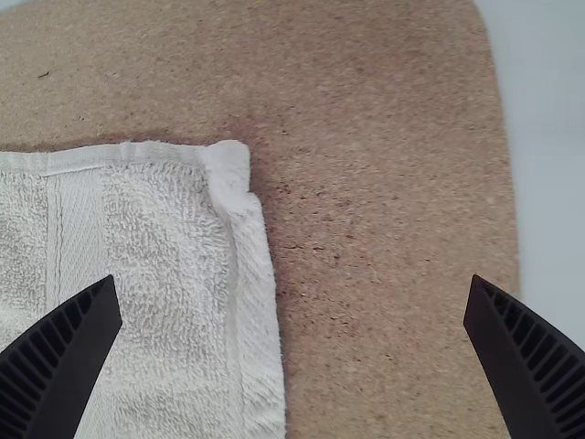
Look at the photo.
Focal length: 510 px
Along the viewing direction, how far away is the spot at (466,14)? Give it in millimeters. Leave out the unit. 165
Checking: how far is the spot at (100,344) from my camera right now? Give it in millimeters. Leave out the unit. 118
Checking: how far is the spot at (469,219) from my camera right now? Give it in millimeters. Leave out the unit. 158
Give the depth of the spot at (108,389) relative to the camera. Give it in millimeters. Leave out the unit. 159
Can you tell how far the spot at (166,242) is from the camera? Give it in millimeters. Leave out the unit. 162
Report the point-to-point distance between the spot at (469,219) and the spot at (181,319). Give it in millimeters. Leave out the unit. 100
